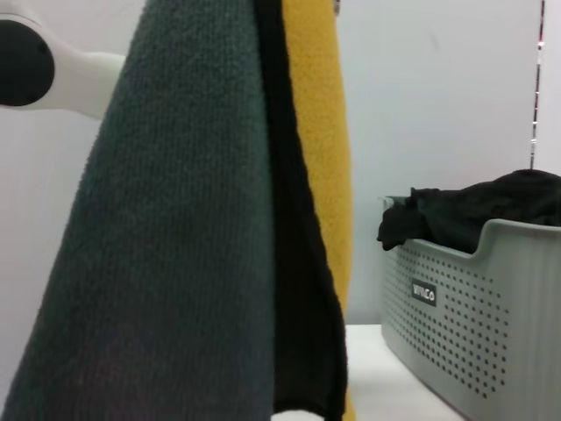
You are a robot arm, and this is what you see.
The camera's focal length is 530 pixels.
Operator: From this vantage point, how far off is the spot at pixel [118, 37] (mm)?
Robot: 724 mm
Operator: Camera distance of the spot at pixel [72, 46] (mm)?
Robot: 716 mm
Operator: Looking at this photo, what's the depth of the spot at pixel [431, 89] (mm)?
Robot: 799 mm
Operator: If I'm looking through this camera, how far away is the spot at pixel [11, 314] (mm)?
Robot: 749 mm
Operator: How far into the scene is the spot at pixel [489, 237], counting from the camera (mm)?
Robot: 455 mm
Operator: Distance from the spot at pixel [431, 89] to the spot at pixel [72, 46] (mm)?
Robot: 512 mm
Operator: Measure how far the spot at pixel [11, 314] and the spot at pixel [519, 199] are from each other. Use mm.
Robot: 684 mm
